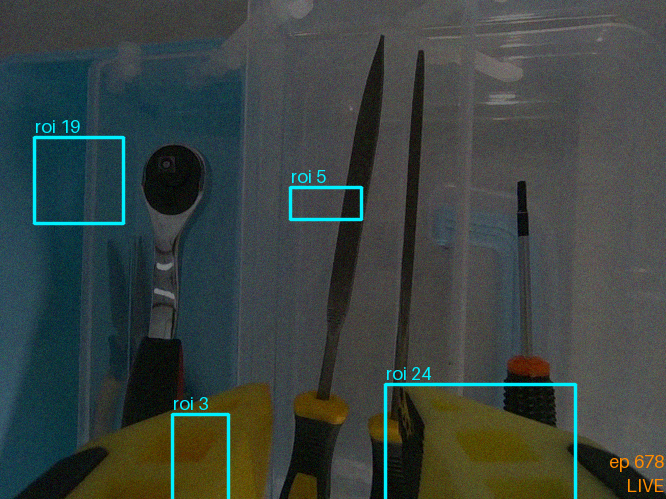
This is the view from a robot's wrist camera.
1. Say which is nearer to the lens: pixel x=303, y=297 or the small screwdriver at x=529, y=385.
the small screwdriver at x=529, y=385
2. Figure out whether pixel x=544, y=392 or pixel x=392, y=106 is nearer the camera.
pixel x=544, y=392
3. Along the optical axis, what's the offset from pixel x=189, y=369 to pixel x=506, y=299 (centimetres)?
-3.9 cm
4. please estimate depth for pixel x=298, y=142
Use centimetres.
24.8 cm
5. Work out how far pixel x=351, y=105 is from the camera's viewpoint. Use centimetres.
24.2 cm
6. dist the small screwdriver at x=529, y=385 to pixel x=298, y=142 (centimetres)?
18.6 cm
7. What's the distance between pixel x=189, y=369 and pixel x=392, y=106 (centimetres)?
20.5 cm
